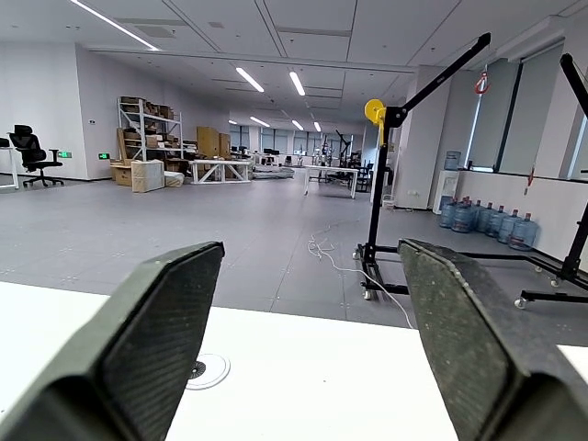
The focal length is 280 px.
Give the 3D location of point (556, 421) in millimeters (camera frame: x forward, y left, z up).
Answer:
(48, -45, -34)

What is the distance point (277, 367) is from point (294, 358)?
1.09 inches

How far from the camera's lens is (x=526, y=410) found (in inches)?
2.08

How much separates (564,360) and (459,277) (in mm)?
23

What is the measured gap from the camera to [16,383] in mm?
303

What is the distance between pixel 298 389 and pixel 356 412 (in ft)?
0.227

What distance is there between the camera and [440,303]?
7.3cm

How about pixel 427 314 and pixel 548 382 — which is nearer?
pixel 548 382

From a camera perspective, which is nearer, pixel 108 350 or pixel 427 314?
pixel 108 350

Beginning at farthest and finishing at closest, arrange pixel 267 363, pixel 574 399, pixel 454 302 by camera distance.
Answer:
pixel 267 363, pixel 454 302, pixel 574 399

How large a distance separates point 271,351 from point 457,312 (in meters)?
0.361

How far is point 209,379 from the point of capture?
333 millimetres

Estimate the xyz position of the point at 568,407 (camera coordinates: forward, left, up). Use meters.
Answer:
(0.047, -0.046, -0.030)

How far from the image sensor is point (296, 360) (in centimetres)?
37.3

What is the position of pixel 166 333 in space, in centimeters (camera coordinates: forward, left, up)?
(6.7, 3.3, -2.4)

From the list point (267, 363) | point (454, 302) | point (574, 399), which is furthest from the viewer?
point (267, 363)

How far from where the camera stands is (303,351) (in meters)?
0.391

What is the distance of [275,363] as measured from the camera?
0.366 m

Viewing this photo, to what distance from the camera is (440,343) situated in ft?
0.239

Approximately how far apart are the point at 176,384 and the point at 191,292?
0.92 inches

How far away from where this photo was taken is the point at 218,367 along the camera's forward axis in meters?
0.352

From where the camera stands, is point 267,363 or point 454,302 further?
point 267,363
